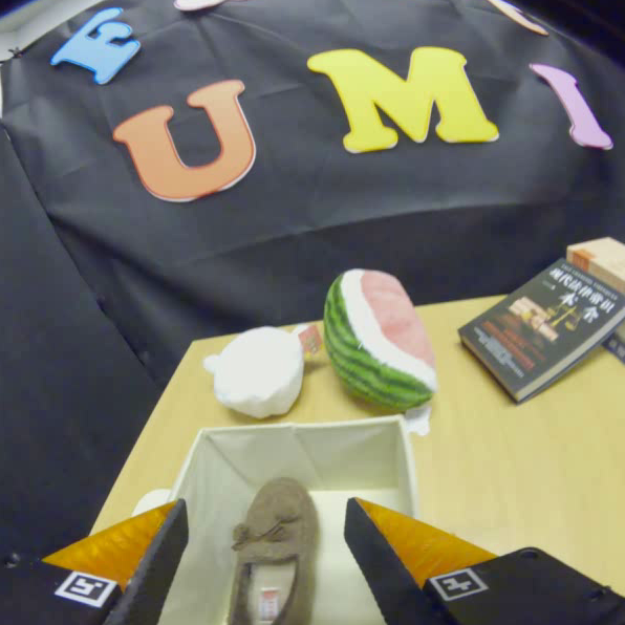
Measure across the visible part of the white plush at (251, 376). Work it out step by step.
True span ≈ 14.4 cm
Edge pixels: (214, 390), (303, 358)
Apparent span = √((303 - 214)² + (390 - 358)²) = 95 px
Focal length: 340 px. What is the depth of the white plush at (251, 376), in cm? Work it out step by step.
Depth = focal length × true span / apparent span = 340 × 14.4 / 95 = 51.5 cm
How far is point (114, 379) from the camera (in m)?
0.91
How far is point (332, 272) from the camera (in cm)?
73.0
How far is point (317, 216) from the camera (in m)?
0.66
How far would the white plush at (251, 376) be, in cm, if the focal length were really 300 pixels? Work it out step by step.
Depth = focal length × true span / apparent span = 300 × 14.4 / 95 = 45.5 cm
